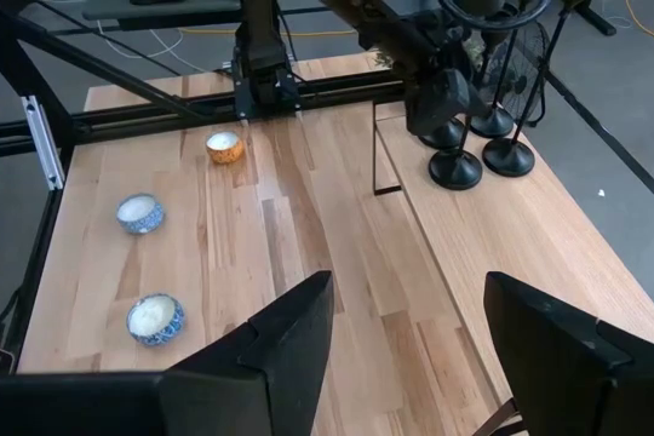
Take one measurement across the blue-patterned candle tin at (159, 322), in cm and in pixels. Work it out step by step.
Actual size ≈ 6.6 cm
Endpoints: (138, 301), (174, 337)
Size in the image = √((174 − 138)² + (337 − 301)²) = 51 px
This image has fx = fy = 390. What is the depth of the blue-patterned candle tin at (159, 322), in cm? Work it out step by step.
Distance from the camera = focal length × actual size ÷ size in the image = 390 × 6.6 ÷ 51 = 50.5 cm
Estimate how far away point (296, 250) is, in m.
0.599
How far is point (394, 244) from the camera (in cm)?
61.3
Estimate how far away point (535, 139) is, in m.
2.087
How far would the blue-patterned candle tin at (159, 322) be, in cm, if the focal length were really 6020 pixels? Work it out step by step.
Distance from the camera = focal length × actual size ÷ size in the image = 6020 × 6.6 ÷ 51 = 779.1 cm
